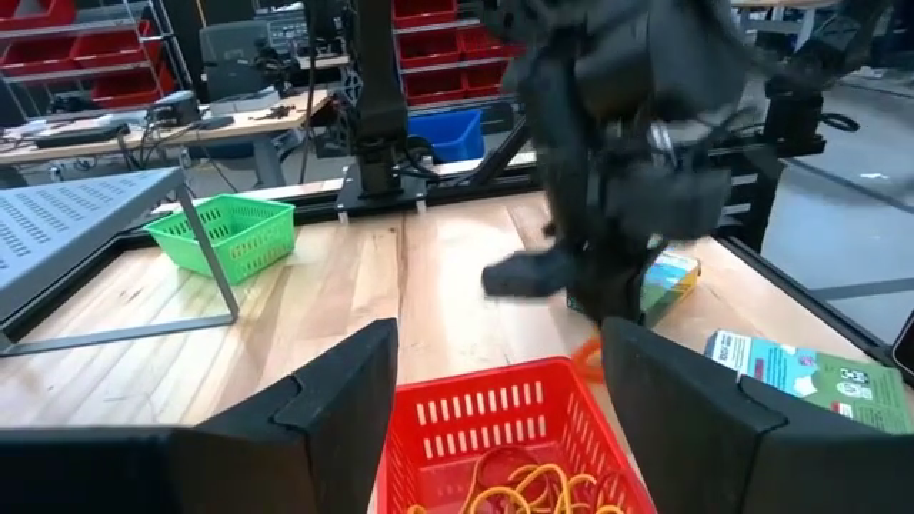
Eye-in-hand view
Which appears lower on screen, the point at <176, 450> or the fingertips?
the point at <176, 450>

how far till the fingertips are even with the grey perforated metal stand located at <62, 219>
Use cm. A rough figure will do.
approx. 19 cm

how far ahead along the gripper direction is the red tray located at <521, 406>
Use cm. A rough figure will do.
approx. 13 cm

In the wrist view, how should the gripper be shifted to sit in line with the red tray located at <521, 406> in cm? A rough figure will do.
right 3 cm, down 12 cm

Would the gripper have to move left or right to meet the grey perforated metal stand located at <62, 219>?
left

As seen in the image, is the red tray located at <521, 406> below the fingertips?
yes

